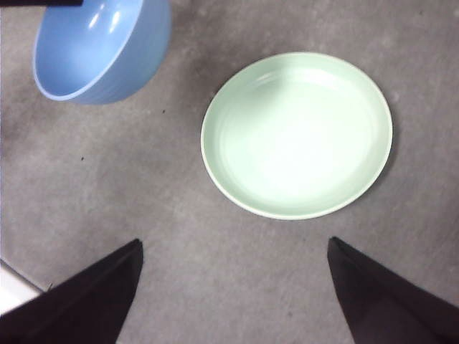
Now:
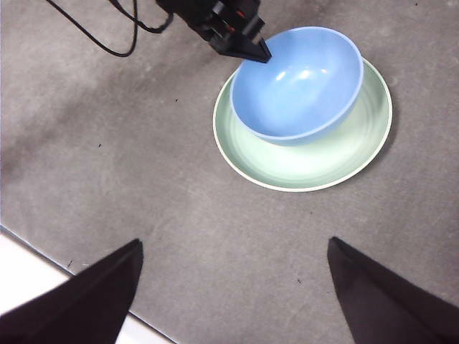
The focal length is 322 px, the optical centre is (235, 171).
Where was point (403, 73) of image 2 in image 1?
[405, 88]
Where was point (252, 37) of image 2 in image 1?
moved
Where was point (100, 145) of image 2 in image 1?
[82, 159]
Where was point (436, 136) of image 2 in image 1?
[438, 159]
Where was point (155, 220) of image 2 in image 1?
hidden
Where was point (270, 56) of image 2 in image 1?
moved
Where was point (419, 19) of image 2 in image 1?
[424, 29]
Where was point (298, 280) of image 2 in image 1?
[289, 313]
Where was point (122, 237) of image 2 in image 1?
hidden
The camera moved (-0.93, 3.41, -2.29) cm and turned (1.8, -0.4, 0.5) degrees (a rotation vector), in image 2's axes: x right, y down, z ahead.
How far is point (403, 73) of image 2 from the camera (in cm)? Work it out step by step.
Same point in image 1: (405, 88)
Lens distortion: small
Corrected for the turn = (405, 88) rotated by (-1.8, 0.4, -0.5) degrees = (406, 97)
Disparity in y = 97 - 73 = 24 px
Pixels from centre = 97 - 171 = -74 px
Depth = (focal length · move down - pixels from centre · move ahead) / disparity = (322 · 3.41 - (-74) · (-2.29)) / 24 = (1098.02 - 169.46) / 24 = 928.56 / 24 = 38.7 cm
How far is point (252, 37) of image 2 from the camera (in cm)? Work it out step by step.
Same point in image 1: it moved, so can't triangulate
Estimated depth ≈ 34.8 cm
